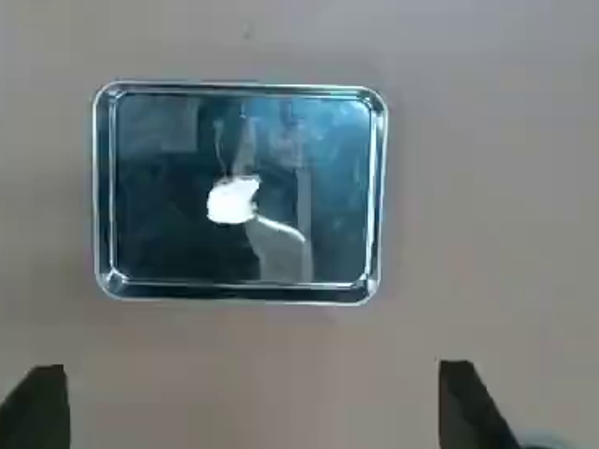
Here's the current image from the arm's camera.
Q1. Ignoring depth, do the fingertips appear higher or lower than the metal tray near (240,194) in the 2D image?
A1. Lower.

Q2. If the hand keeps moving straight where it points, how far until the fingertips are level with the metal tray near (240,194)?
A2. Roughly 0.432 m.

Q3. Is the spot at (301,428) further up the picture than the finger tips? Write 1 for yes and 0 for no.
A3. 0.

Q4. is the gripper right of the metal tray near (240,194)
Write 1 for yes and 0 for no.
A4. 1

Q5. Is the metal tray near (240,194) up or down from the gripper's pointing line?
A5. Down.

